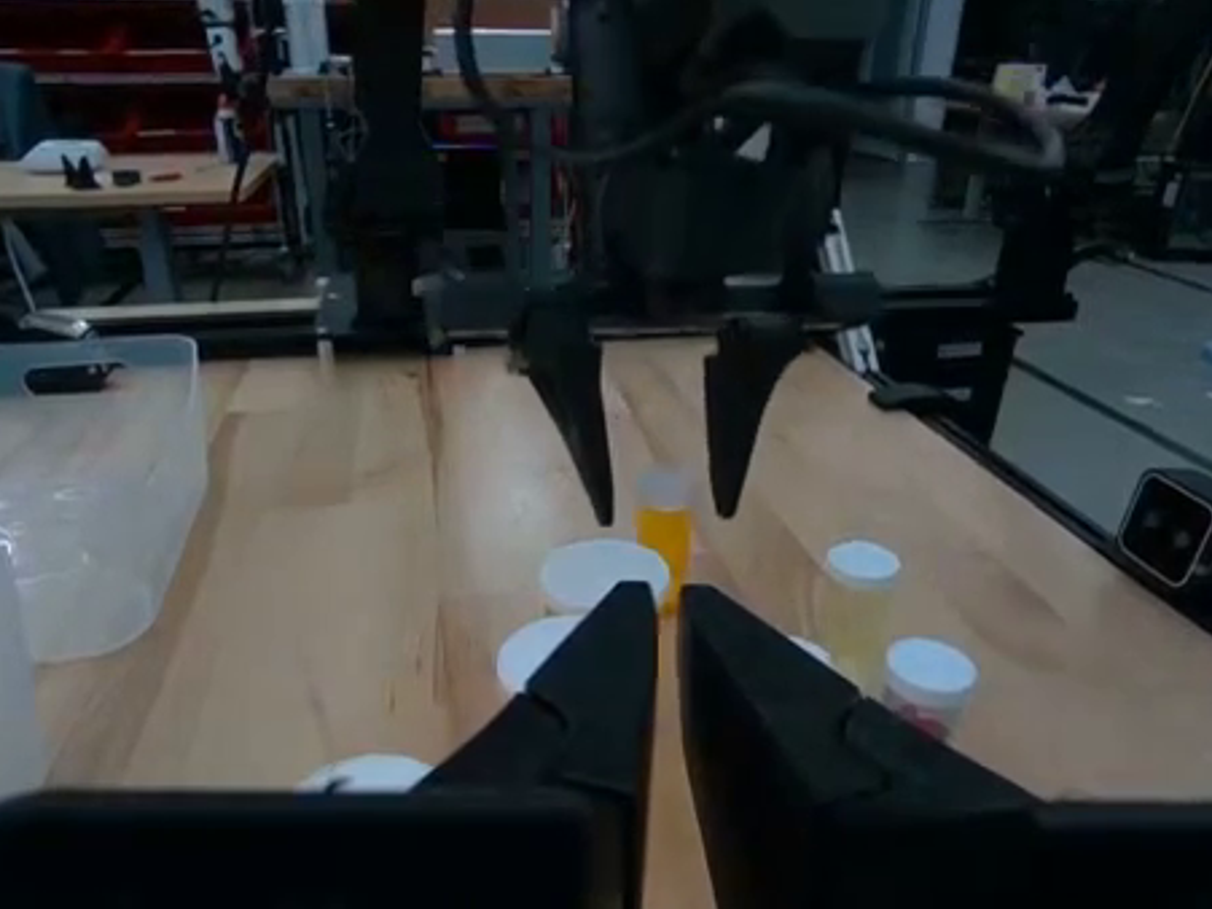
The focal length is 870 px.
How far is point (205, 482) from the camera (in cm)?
49.8
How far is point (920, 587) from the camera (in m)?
0.412
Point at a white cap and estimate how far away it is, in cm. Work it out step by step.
Pixel: (589, 566)
Edge pixels: (540, 581), (666, 569)
Size in pixels = sqrt((666 - 540)**2 + (581 - 569)**2) = 127 px
Real size ~ 4.4 cm
Depth = focal length * real size / size in pixels = 870 * 4.4 / 127 = 30.1 cm
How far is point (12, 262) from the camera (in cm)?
302.7
